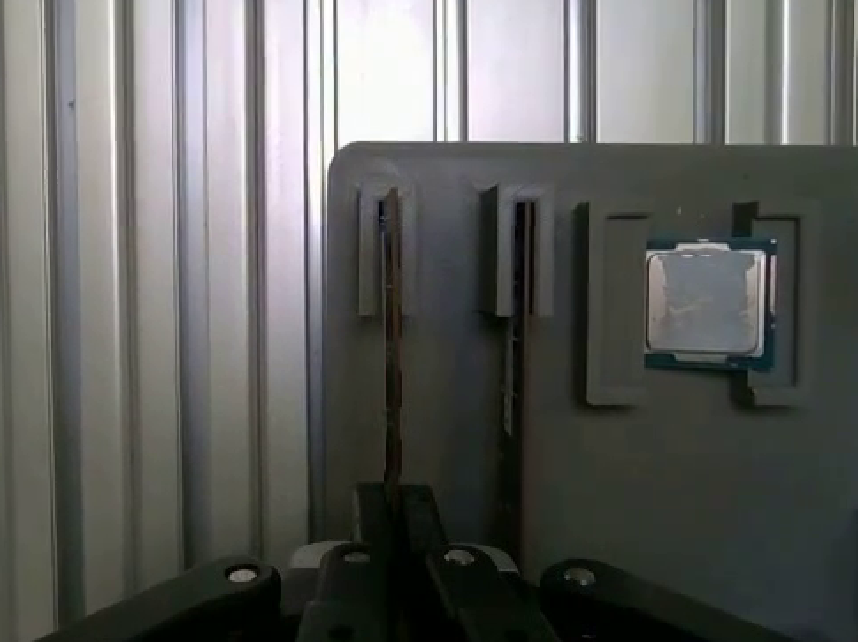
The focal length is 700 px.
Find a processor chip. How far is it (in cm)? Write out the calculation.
Location: (708, 287)
Endpoints: (647, 301), (772, 304)
Apparent span = sqrt((772 - 647)**2 + (304 - 301)**2) = 125 px
Physical span ~ 3.3 cm
Depth = focal length * physical span / apparent span = 700 * 3.3 / 125 = 18.5 cm
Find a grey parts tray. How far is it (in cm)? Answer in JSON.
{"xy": [724, 485], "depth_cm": 20.5}
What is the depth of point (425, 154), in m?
0.203
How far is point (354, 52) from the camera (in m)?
0.209
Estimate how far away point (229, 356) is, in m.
0.211
